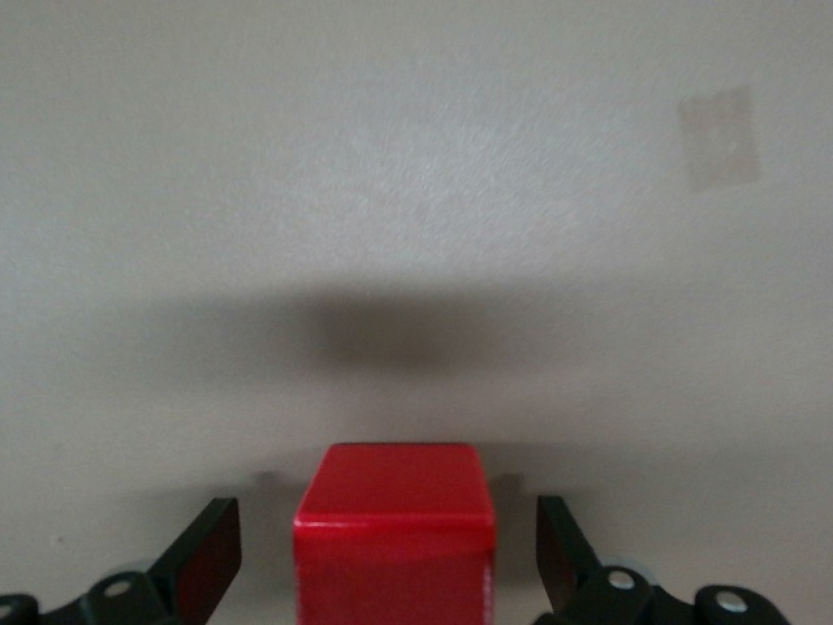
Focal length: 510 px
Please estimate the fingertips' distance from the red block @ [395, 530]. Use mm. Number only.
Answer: 53
